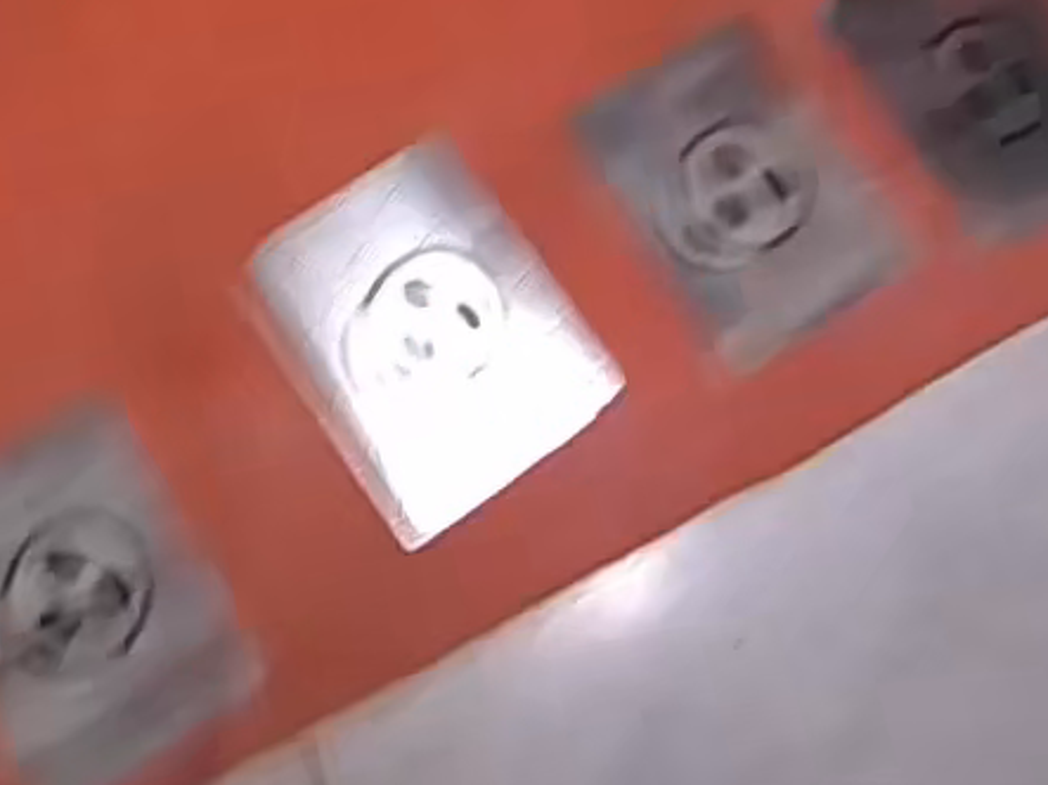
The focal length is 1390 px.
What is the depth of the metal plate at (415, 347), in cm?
37.8
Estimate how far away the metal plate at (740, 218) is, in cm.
38.6
